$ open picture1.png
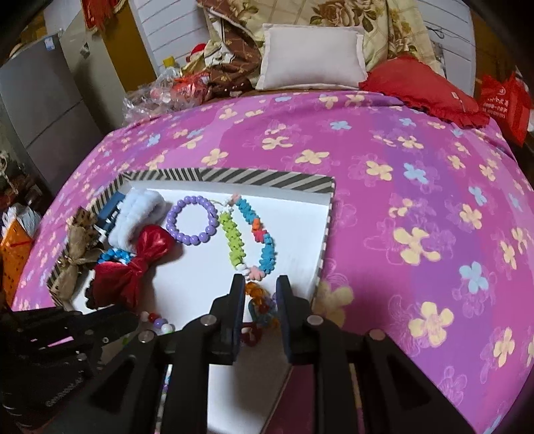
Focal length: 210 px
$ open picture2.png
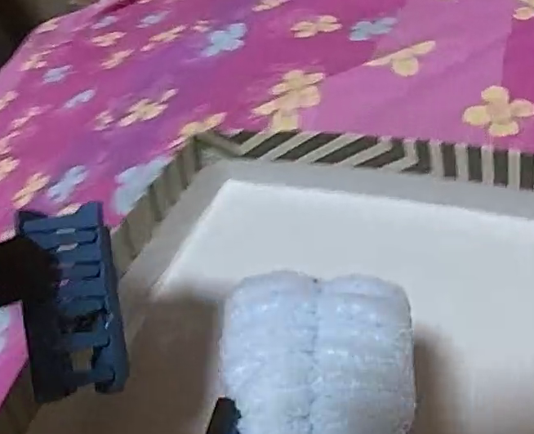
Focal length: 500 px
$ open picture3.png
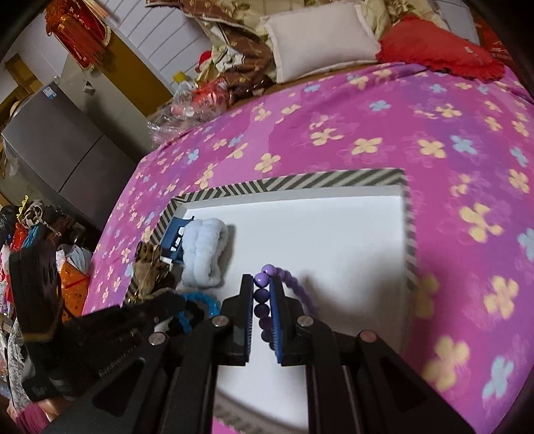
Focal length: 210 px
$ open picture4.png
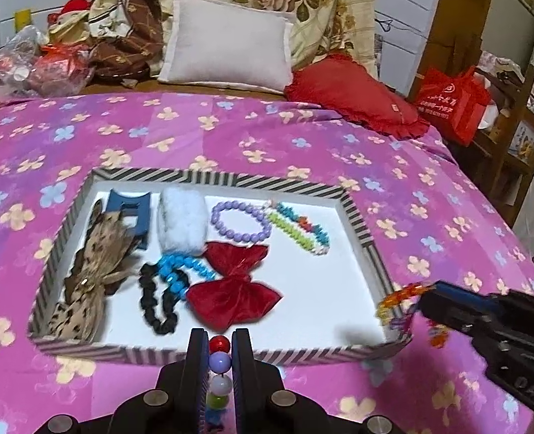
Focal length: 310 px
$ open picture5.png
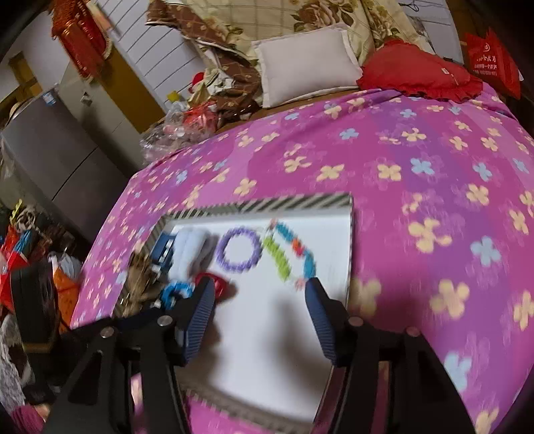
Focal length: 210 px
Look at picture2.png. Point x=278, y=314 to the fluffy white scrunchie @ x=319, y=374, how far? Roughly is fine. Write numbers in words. Two centimetres.
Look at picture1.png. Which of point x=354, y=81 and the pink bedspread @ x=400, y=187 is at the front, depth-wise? The pink bedspread @ x=400, y=187.
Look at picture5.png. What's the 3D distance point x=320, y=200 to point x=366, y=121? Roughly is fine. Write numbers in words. Twenty-five centimetres.
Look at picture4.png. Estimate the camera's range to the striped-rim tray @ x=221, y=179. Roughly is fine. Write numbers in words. Thirty-eight centimetres.
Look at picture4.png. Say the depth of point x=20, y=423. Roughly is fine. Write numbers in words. Fourteen centimetres.
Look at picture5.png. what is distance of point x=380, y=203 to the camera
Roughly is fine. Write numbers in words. Twenty-one centimetres.
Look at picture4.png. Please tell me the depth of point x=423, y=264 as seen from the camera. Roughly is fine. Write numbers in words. Forty centimetres.
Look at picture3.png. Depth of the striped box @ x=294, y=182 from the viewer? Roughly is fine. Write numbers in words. Twenty centimetres.
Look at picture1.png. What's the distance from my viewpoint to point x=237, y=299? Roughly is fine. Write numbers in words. Nine centimetres.
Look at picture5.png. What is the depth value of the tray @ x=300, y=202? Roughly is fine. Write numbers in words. Twenty-three centimetres.
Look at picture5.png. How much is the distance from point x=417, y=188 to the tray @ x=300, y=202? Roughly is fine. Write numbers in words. Fifteen centimetres.
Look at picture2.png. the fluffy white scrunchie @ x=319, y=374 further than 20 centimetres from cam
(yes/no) No.
